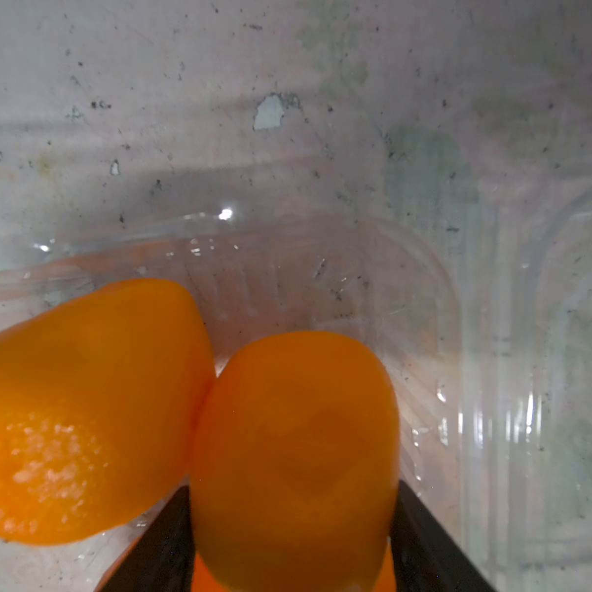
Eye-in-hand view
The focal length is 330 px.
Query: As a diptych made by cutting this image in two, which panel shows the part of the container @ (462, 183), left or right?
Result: Right.
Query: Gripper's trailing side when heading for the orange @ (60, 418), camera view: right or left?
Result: Right.
